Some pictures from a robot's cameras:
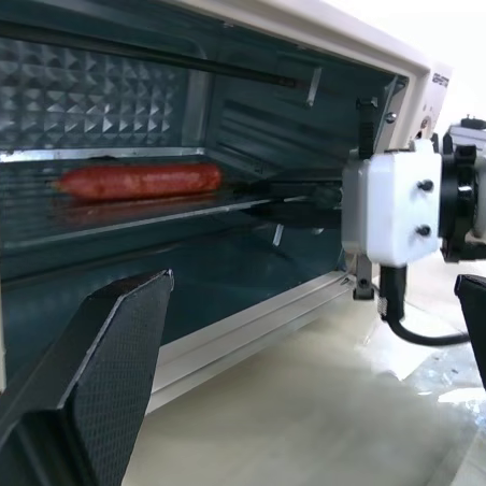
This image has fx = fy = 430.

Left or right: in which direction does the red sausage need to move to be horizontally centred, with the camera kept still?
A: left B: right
B
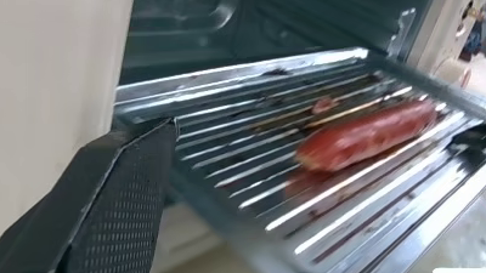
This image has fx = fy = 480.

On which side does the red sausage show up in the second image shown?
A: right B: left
A
